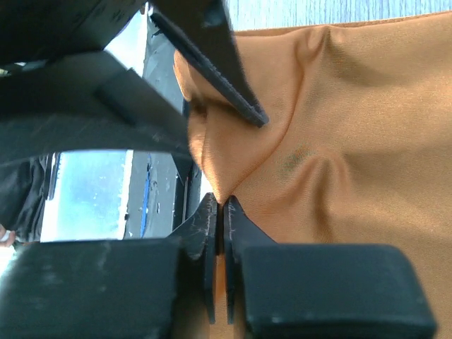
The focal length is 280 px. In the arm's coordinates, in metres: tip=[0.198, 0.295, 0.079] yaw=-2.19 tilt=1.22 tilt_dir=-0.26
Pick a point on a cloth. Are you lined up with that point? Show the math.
Cloth: pixel (349, 162)
Spot straight below the gripper: (273, 207)
Offset right in the picture ≈ 0.046 m
Offset up in the picture ≈ 0.027 m
Picture right, in the arm's axes = (cos(yaw), sin(yaw)) = (cos(-2.19), sin(-2.19)) = (-0.580, -0.814)
Picture up, in the arm's axes = (-sin(yaw), cos(yaw)) = (0.814, -0.580)
Move = offset right × picture right + offset up × picture up = 0.046 × (-0.580, -0.814) + 0.027 × (0.814, -0.580) = (-0.005, -0.053) m
New position = tip + move = (0.198, 0.295) + (-0.005, -0.053) = (0.193, 0.242) m
Length of the move = √((-0.005)² + (-0.053)²) = 0.053 m
Lined up (within 0.02 m)? 0.053 ≥ 0.02, so no
